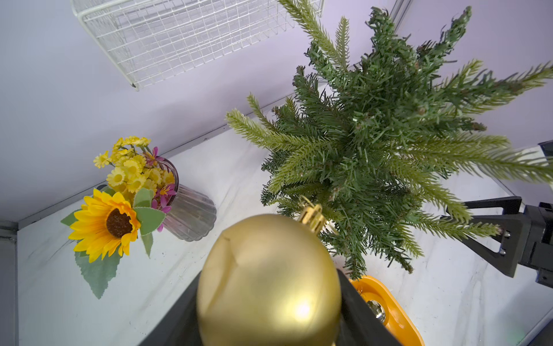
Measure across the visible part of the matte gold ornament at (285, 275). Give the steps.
True size ≈ 5.0 cm
Opposite edges: (200, 275), (337, 275)
Size in pixels = 337 − 200 = 137 px
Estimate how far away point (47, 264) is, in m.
0.438
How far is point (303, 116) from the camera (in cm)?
26.4
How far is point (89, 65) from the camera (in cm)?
32.6
